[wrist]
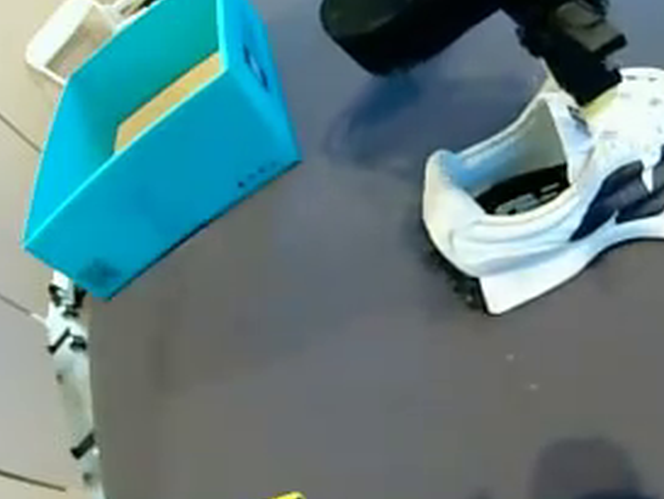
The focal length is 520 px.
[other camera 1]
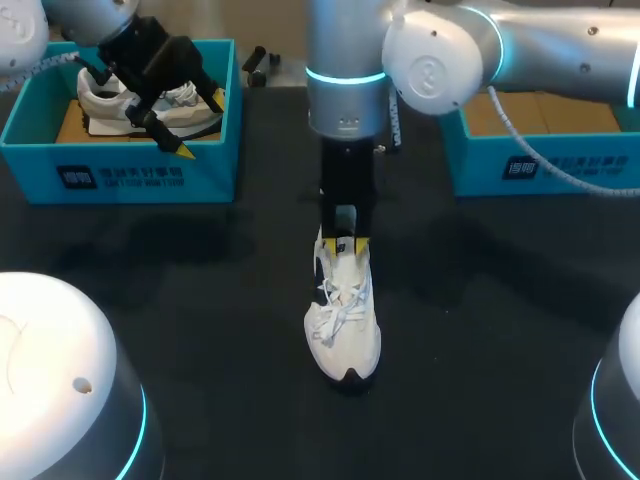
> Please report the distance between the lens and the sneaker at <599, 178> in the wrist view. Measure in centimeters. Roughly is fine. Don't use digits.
Twenty-eight centimetres
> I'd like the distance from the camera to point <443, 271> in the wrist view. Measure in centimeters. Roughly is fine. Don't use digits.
Forty centimetres
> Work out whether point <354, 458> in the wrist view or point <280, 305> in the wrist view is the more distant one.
Point <280, 305> in the wrist view
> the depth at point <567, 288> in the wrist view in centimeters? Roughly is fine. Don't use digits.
Thirty-four centimetres
